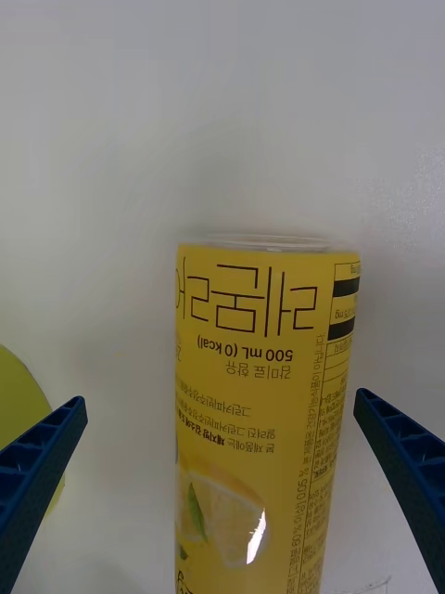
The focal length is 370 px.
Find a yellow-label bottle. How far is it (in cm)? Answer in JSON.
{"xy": [261, 364], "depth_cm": 10.7}
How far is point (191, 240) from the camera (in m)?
0.176
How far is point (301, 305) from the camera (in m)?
0.103
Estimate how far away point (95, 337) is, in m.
0.207
